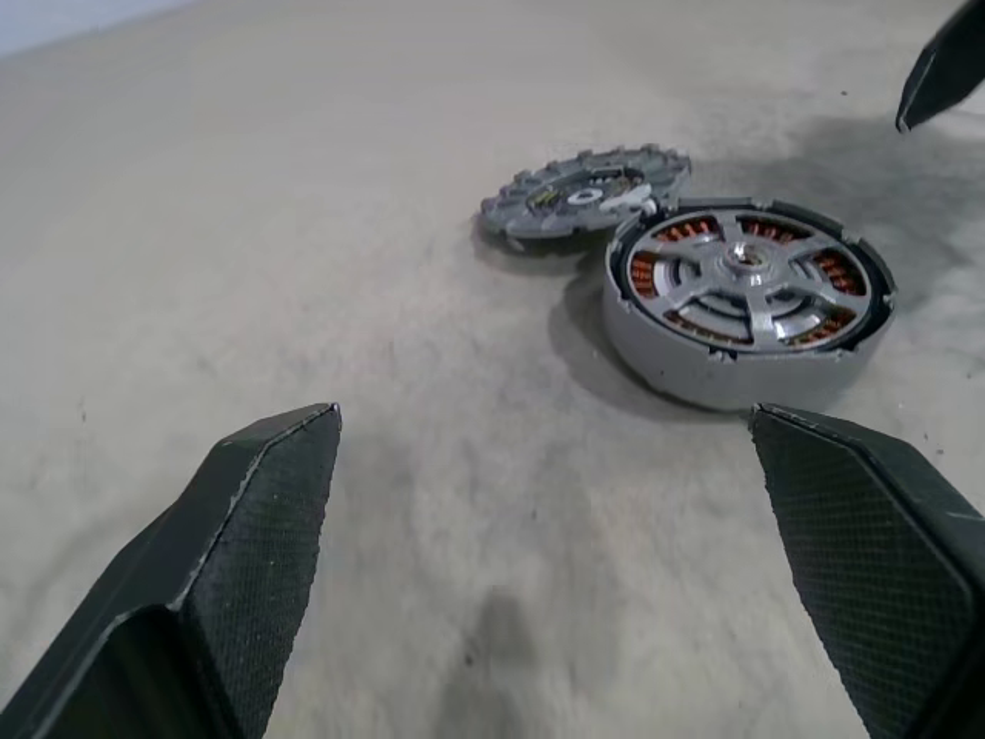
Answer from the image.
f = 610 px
width (the black-rimmed rotor @ (x=750, y=277)) (metres):
0.092
the black-rimmed rotor @ (x=750, y=277) z distance from camera (metres):
0.207
